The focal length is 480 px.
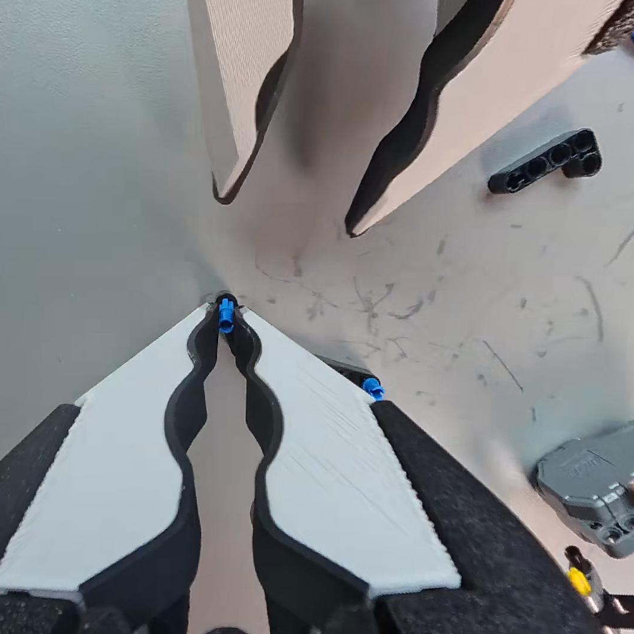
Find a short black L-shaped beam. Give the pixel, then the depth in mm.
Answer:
(549,162), 173 mm

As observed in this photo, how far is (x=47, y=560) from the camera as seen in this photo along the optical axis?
2.27 inches

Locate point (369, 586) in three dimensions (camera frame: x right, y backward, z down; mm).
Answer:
(6, -63, 36)

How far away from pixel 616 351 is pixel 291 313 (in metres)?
0.125

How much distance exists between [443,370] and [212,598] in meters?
0.132

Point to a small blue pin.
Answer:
(225, 317)

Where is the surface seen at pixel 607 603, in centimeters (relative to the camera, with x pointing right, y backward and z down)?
(9.3, -17.2, 9.7)

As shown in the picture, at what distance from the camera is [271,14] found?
9.5cm

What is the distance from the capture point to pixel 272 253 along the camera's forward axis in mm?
165

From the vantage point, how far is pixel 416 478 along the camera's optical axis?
82mm

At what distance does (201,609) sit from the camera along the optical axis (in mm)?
186

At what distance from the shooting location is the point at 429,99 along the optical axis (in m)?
0.110

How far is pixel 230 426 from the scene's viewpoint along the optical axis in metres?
0.174

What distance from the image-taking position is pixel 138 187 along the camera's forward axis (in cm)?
15.0
